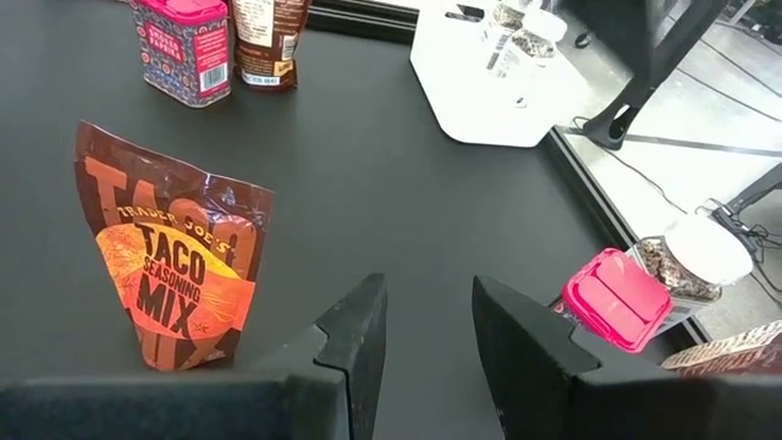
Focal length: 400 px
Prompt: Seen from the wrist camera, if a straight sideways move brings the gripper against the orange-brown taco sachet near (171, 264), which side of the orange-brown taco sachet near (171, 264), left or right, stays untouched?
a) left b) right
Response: a

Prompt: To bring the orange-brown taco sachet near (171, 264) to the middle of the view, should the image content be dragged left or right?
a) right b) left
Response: a

